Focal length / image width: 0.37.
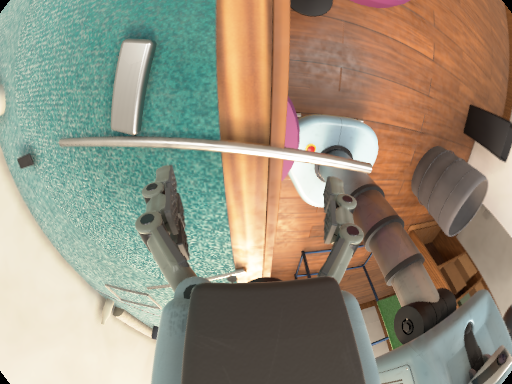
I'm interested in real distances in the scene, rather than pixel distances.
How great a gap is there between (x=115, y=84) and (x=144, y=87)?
0.143 ft

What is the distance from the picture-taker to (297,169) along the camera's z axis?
2.705 feet

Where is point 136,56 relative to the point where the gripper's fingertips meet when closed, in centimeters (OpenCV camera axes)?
(-13.8, -15.6, 0.3)

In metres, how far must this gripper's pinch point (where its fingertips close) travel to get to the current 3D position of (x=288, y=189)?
1.078

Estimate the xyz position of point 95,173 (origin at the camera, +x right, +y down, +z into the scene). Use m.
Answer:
(-0.286, -0.033, 0.248)

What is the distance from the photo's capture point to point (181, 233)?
0.362 feet

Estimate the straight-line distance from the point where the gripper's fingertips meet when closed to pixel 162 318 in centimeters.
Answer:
11.4

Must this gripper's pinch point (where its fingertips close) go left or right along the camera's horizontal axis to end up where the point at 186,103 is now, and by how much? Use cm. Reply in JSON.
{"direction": "left", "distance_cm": 8.3}

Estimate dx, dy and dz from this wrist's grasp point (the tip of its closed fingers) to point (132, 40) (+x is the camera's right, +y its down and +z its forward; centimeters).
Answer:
(-14.4, -17.6, -0.9)

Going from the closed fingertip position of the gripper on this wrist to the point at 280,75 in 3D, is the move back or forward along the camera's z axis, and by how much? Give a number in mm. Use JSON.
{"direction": "forward", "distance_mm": 44}

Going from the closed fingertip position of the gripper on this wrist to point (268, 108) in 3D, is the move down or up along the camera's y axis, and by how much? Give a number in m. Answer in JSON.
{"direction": "up", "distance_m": 0.103}

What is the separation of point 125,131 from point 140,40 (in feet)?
0.400

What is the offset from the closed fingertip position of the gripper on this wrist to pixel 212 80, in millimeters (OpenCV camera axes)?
(-48, -127, 45)

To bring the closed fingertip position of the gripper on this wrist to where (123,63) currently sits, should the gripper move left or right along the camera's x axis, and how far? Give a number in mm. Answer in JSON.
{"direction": "left", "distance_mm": 158}

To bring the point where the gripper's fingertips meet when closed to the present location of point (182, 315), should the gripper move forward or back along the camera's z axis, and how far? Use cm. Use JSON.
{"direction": "back", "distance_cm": 10.1}

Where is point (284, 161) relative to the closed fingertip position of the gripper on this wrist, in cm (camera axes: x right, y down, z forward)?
(7.7, -7.5, 33.3)

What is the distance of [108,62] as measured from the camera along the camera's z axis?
0.153 meters

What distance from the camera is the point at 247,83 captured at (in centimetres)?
20.4

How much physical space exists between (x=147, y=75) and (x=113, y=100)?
0.058 metres

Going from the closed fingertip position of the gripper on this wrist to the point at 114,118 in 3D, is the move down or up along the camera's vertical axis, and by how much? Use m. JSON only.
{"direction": "up", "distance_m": 0.095}
